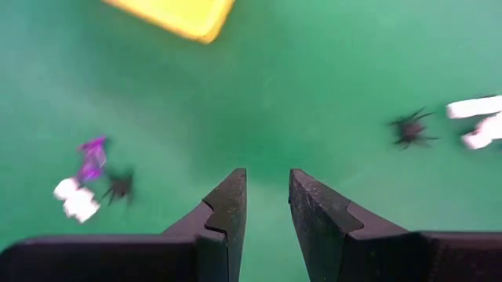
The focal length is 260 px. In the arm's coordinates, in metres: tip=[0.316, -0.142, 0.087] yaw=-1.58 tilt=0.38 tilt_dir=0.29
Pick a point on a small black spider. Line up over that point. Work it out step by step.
Small black spider: pixel (410, 128)
Going straight down, the gripper lands at: (276, 163)
Offset right in the image ≈ 0.101 m
Offset up in the image ≈ 0.028 m
Image right, in the arm's axes = (cos(yaw), sin(yaw)) = (cos(-1.58), sin(-1.58)) = (-0.009, -1.000)
Image up, in the arm's axes = (-sin(yaw), cos(yaw)) = (1.000, -0.009)
Move = offset right * image right + offset up * image up = 0.101 * (-0.009, -1.000) + 0.028 * (1.000, -0.009) = (0.027, -0.101) m
Target = tip + move = (0.316, -0.142) + (0.027, -0.101) = (0.343, -0.243) m
Distance to move = sqrt(0.027^2 + (-0.101)^2) = 0.105 m
Lined up before the move (within 0.02 m)? 0.105 >= 0.02, so no
